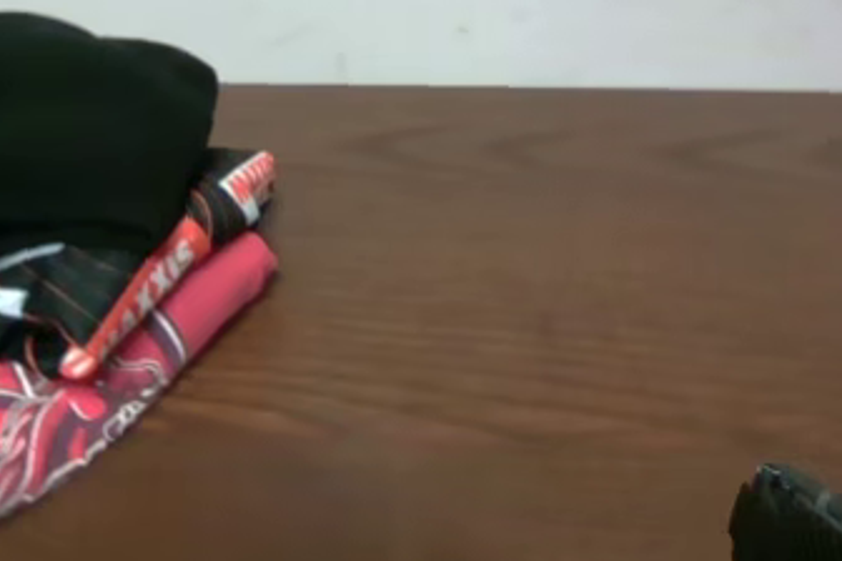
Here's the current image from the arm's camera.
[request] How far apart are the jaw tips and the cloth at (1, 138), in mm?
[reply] 271 millimetres
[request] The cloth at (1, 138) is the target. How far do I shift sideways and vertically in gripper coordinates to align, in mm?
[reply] left 139 millimetres and down 38 millimetres
